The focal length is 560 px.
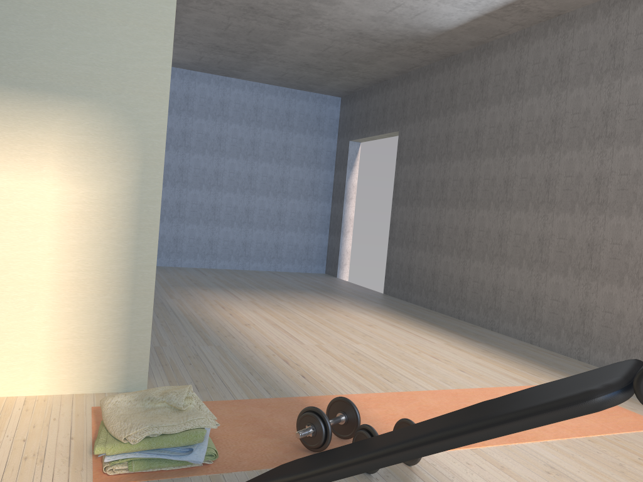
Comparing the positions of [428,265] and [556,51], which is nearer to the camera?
[556,51]

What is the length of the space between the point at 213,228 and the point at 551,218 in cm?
490

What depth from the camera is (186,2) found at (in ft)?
16.9

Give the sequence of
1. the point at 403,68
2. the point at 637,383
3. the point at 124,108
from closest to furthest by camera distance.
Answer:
1. the point at 637,383
2. the point at 124,108
3. the point at 403,68

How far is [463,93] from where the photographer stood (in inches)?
229

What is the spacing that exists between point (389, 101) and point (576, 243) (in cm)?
361

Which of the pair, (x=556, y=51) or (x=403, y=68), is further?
(x=403, y=68)

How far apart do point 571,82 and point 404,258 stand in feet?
9.28

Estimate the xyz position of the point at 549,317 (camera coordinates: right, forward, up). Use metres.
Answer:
(1.86, 4.55, -0.62)

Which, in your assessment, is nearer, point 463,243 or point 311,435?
point 311,435

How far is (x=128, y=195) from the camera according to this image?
2.62 metres

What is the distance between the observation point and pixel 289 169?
8441 millimetres

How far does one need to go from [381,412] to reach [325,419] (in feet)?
2.13

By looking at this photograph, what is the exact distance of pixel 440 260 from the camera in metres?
5.98

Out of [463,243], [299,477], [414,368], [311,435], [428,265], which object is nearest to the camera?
[299,477]

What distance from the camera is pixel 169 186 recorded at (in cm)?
778

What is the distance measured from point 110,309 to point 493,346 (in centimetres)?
308

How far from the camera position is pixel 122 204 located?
8.56 feet

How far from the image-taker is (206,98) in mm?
7880

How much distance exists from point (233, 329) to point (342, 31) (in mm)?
3169

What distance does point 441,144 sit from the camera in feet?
20.1

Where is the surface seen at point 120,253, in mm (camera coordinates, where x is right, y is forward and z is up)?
(-948, 2622, -58)

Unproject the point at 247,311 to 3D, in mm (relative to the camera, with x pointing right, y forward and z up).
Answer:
(-671, 5024, -637)
